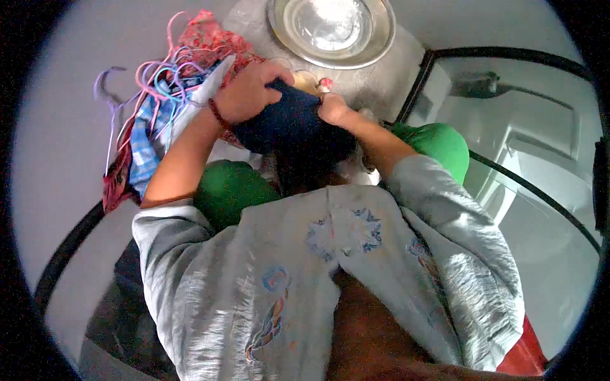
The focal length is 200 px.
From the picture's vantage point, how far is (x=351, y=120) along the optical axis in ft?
1.132

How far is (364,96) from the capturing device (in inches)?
24.75

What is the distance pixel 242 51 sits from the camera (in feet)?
1.389

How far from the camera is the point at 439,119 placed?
67.9 cm

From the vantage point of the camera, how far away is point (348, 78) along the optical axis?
0.596 m

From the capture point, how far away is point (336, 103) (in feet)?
1.215

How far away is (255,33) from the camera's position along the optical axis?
477 mm
